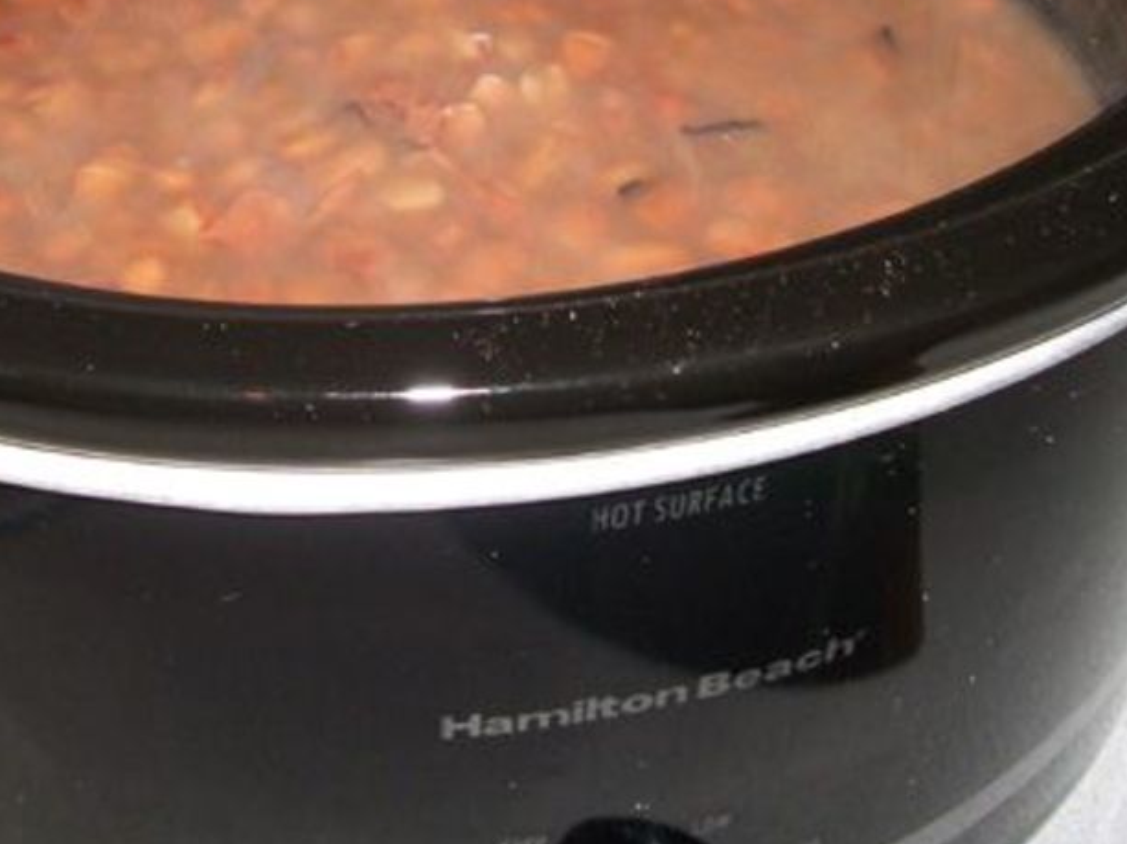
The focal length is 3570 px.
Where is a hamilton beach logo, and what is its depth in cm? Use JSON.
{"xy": [653, 695], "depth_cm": 67.1}
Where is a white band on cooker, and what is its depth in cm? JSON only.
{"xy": [364, 479], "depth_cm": 62.2}
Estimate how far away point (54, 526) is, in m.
0.642
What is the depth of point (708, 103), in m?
0.885
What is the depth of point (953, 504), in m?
0.671
